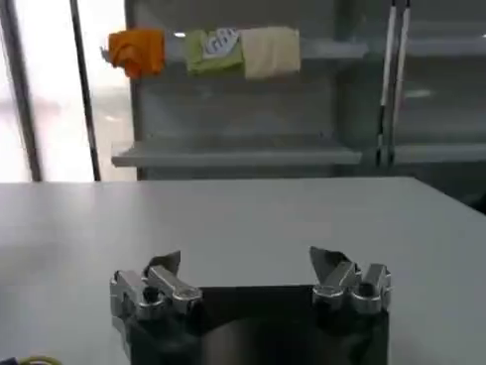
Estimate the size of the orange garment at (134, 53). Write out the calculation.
Actual size ≈ 18.7 cm
Edge pixels: (109, 53), (164, 53)
Apparent size = 164 - 109 = 55 px
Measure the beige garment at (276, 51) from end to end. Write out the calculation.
Actual size ≈ 18.4 cm
Edge pixels: (243, 55), (299, 49)
Apparent size = sqrt((299 - 243)^2 + (55 - 49)^2) = 56 px
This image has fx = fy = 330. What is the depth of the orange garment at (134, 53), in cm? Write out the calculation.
Distance from the camera = focal length * actual size / apparent size = 330 * 18.7 / 55 = 112.2 cm
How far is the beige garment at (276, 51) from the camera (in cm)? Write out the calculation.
Distance from the camera = focal length * actual size / apparent size = 330 * 18.4 / 56 = 108.4 cm
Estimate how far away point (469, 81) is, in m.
1.452
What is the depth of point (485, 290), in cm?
28.7
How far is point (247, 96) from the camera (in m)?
1.481
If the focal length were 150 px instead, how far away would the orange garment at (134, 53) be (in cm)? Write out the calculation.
Distance from the camera = focal length * actual size / apparent size = 150 * 18.7 / 55 = 51.0 cm
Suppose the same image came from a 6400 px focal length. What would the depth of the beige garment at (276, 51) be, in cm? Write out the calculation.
Distance from the camera = focal length * actual size / apparent size = 6400 * 18.4 / 56 = 2102.9 cm
